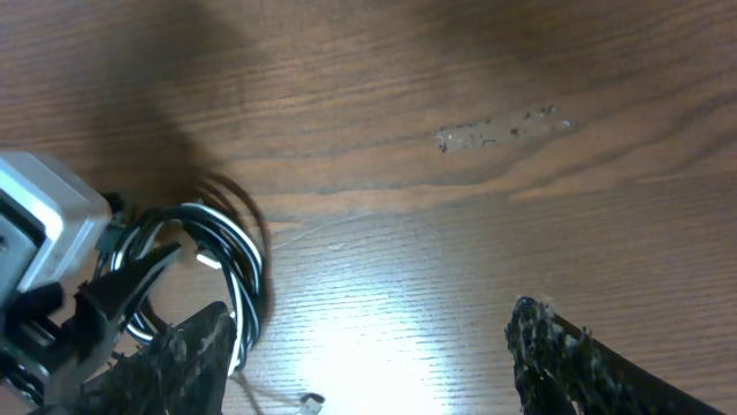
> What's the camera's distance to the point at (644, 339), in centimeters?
Maybe 23.8 centimeters.
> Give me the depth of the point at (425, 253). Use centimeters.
The depth is 25.2 centimeters.
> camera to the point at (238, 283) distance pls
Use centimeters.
25.8 centimeters, roughly.
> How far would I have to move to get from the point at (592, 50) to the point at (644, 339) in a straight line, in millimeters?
Looks like 185 millimeters.
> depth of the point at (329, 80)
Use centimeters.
About 24.7 centimeters.
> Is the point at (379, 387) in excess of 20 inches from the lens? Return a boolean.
False
